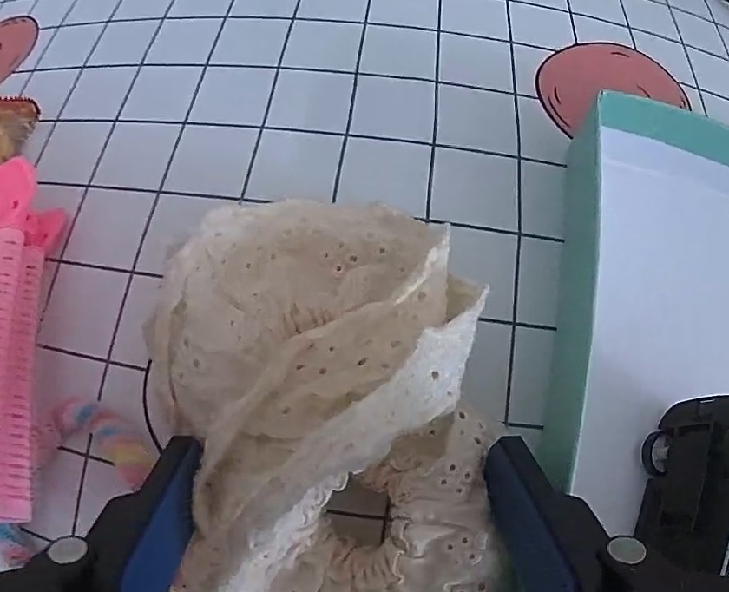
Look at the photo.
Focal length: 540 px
From the viewpoint of this photo, the spot at [439, 74] is 182 mm away.
Measured in 3D, the distance from the spot at [384, 140] to the spot at [439, 74] is 37 mm.
From the spot at [601, 112] to the spot at [51, 108] it is 203 mm.
